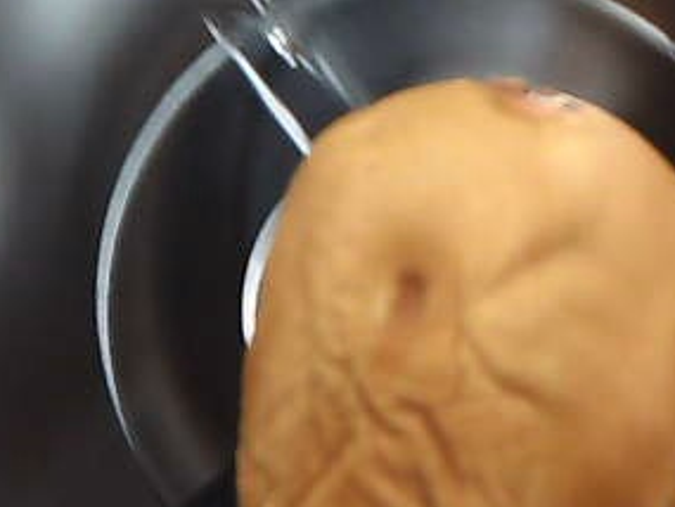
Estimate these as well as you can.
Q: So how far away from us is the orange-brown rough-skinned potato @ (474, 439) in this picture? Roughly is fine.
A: The camera is 9 centimetres from the orange-brown rough-skinned potato @ (474, 439).
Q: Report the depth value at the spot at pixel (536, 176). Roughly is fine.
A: Around 9 centimetres.
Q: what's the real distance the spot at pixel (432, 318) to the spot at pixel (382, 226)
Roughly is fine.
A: Just about 1 centimetre.
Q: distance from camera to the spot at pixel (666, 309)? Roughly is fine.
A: Depth: 9 centimetres.
